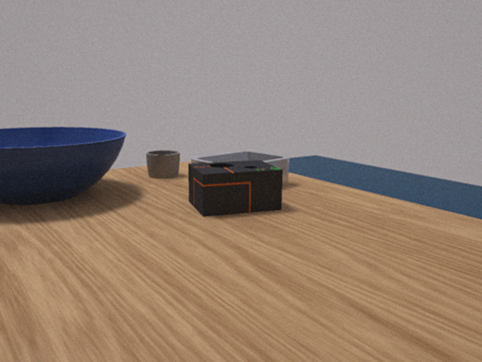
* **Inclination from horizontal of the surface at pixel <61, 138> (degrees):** 67°
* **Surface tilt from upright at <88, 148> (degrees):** 18°
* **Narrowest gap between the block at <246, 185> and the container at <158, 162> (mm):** 118 millimeters
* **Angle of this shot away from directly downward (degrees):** 78°
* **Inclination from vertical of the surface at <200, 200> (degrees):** 0°
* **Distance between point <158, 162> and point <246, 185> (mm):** 185 millimeters
